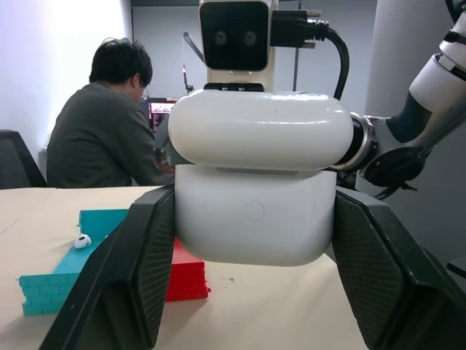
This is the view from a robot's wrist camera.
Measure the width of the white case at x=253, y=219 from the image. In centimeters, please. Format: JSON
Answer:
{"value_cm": 2.7}
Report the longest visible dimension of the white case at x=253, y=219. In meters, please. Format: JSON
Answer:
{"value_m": 0.047}
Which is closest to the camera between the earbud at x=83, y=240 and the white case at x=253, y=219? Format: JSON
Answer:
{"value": "white case"}
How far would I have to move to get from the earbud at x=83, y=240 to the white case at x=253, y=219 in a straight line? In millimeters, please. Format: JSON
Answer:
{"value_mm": 320}
